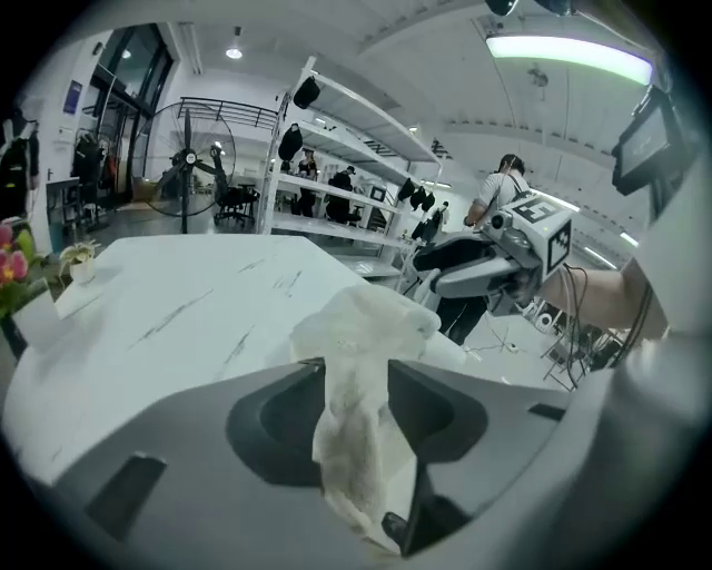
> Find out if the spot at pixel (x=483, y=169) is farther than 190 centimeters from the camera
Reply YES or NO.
YES
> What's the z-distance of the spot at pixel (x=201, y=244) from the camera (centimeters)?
37
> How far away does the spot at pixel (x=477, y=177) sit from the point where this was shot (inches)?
137
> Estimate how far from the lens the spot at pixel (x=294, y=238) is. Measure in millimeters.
631
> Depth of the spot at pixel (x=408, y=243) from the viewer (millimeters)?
2403
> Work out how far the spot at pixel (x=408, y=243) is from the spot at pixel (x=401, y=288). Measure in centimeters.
69
